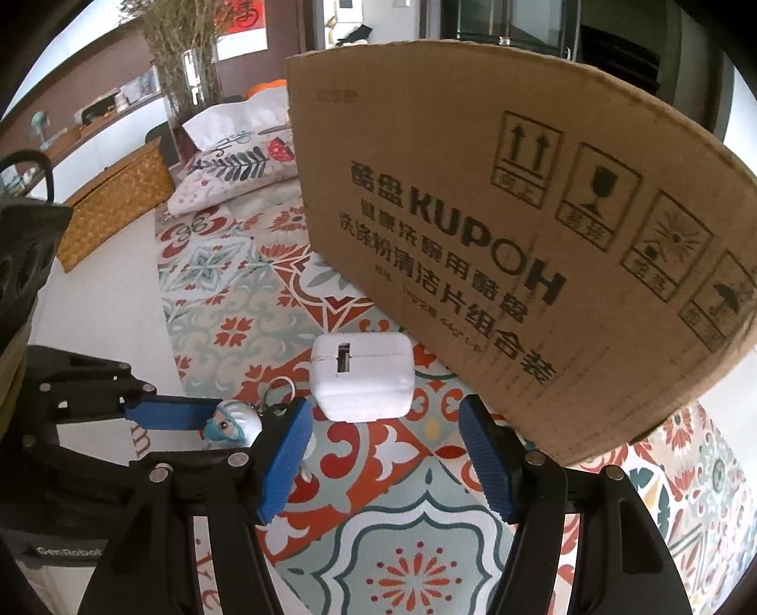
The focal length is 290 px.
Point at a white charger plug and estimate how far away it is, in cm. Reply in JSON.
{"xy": [361, 374], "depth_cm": 11.4}
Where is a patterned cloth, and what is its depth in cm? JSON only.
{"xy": [390, 528], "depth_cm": 11.2}
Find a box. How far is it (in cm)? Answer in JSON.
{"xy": [542, 221], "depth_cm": 6.8}
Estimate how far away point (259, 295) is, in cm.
20.2
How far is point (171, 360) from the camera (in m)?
0.167
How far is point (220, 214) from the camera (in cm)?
28.3
